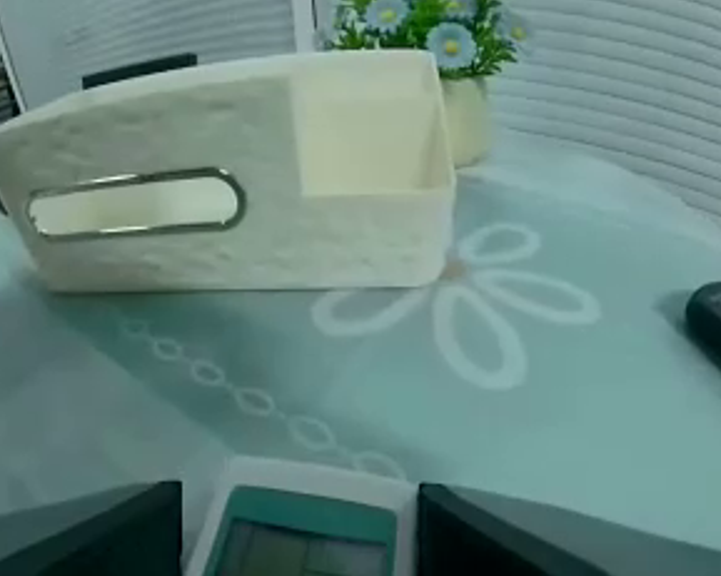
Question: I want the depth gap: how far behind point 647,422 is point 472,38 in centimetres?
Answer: 13 centimetres

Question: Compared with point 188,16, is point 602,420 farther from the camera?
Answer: no

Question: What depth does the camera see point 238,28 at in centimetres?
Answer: 54 centimetres

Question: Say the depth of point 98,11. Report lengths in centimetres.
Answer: 60 centimetres

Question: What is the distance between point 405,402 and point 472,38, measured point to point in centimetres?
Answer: 28 centimetres

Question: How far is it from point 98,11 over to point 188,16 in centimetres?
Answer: 28 centimetres

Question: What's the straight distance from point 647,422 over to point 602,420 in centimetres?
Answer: 2 centimetres

